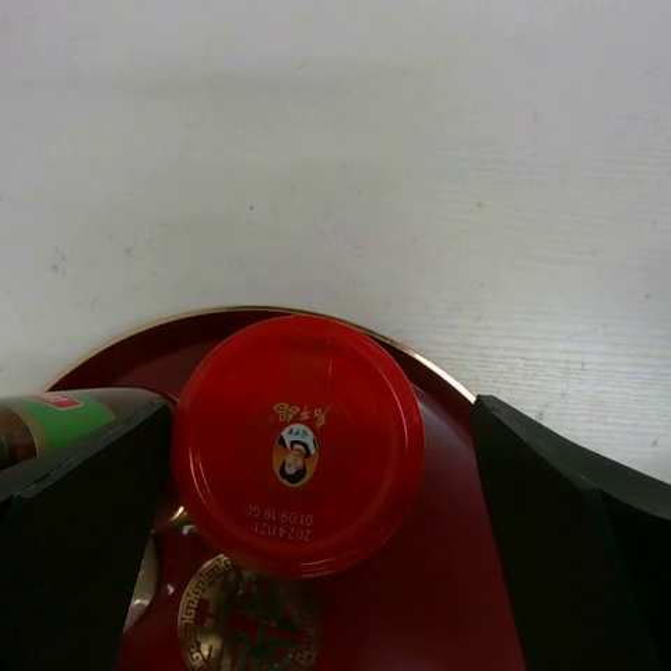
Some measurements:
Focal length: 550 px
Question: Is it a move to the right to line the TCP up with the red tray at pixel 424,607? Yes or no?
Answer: yes

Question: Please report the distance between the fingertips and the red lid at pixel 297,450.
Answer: 0.6 inches

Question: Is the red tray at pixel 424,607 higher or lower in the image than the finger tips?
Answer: lower

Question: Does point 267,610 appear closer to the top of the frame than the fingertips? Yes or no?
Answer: no

